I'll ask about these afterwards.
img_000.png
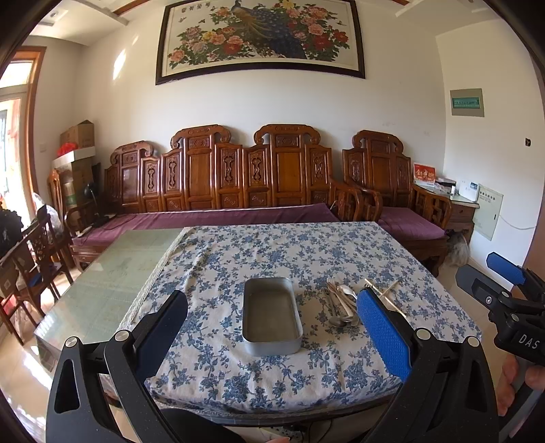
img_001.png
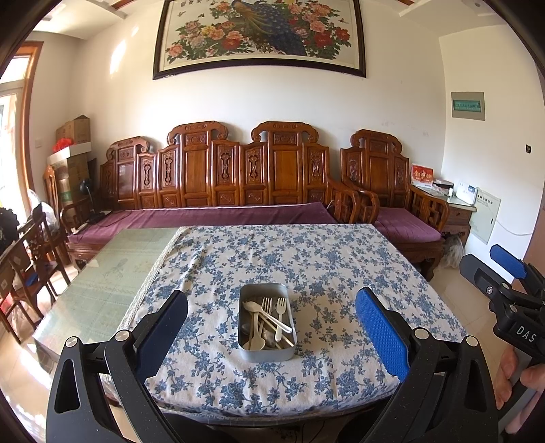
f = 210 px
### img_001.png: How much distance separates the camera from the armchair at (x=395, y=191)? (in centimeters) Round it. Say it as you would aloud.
one hundred sixty-two centimetres

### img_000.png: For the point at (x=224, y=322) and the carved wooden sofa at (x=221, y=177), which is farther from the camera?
the carved wooden sofa at (x=221, y=177)

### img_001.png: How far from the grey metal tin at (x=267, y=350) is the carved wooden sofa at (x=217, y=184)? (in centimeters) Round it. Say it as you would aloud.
one hundred forty-two centimetres

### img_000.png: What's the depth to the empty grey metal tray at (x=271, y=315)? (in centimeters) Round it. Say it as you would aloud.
forty-nine centimetres

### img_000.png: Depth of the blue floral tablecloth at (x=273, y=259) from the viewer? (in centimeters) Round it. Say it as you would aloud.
seventy-four centimetres

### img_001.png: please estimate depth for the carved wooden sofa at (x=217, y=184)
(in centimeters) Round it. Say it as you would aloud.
one hundred fifty-eight centimetres

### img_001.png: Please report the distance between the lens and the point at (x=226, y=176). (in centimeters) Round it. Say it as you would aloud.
one hundred fifty-seven centimetres

